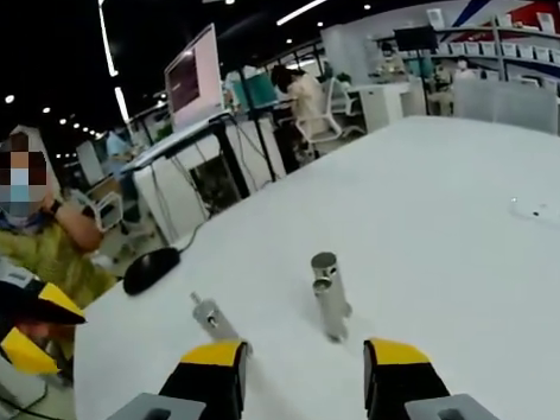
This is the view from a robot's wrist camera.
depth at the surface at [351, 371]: 0.149m.
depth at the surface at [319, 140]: 2.160m.
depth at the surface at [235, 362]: 0.081m.
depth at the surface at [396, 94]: 2.906m.
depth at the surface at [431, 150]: 0.479m.
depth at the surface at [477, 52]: 2.791m.
